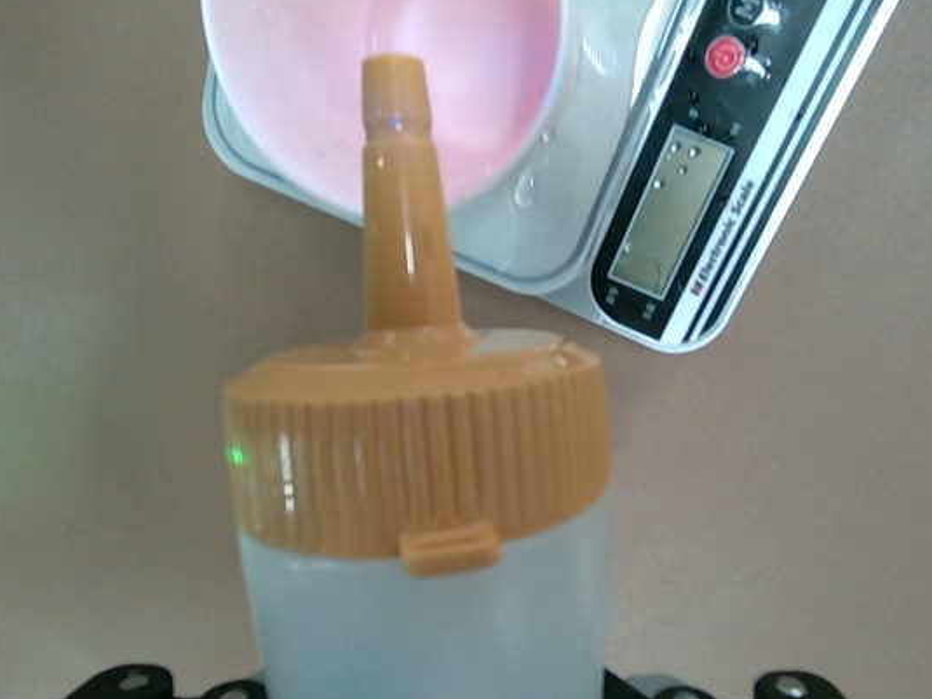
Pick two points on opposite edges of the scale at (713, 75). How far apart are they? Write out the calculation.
Actual size: about 8.3 cm
Opposite edges: (569, 62), (805, 175)
Size in the image = sqrt((805 - 569)^2 + (175 - 62)^2) = 262 px
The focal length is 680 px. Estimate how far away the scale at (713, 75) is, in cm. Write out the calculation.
Distance = focal length * actual size / size in the image = 680 * 8.3 / 262 = 21.5 cm
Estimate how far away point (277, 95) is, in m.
0.144
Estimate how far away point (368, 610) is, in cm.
7.8
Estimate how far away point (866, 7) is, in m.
0.196
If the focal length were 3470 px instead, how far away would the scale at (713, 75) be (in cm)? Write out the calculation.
Distance = focal length * actual size / size in the image = 3470 * 8.3 / 262 = 109.9 cm
